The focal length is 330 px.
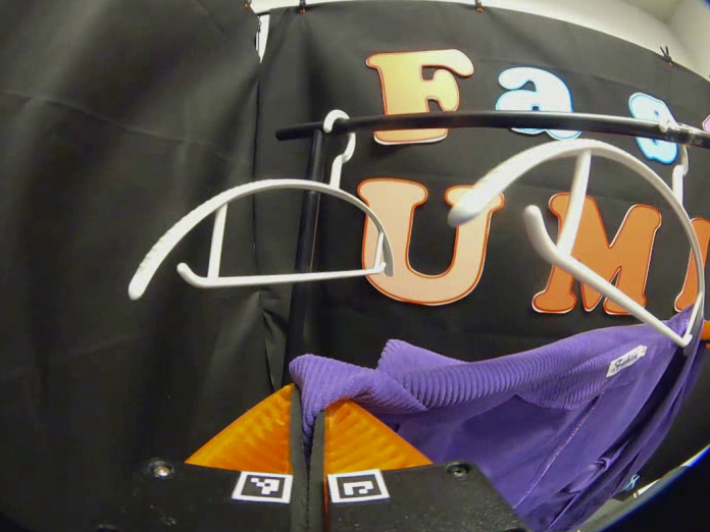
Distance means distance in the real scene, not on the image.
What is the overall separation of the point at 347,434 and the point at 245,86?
0.832 metres

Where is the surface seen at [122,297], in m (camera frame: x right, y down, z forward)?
(-0.313, 0.058, 0.363)

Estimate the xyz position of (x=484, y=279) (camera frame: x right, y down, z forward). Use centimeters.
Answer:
(27.8, 3.9, 66.5)

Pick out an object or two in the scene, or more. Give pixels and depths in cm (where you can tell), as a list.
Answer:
- purple garment [536,416]
- black rail [526,121]: 20.9 cm

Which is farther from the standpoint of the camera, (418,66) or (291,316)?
(418,66)

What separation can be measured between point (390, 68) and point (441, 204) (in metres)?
0.397

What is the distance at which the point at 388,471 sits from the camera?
0.252 feet

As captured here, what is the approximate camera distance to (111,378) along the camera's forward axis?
13.10 inches

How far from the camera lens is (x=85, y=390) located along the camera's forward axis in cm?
28.2

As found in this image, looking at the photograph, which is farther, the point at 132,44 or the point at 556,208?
the point at 556,208

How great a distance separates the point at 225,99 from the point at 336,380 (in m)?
0.697

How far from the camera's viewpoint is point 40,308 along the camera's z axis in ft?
0.750

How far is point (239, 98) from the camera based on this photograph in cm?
63.4

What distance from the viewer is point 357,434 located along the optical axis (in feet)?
0.337

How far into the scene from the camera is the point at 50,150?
0.706 feet

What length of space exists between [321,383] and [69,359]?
36.2 cm

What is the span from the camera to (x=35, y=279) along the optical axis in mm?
221
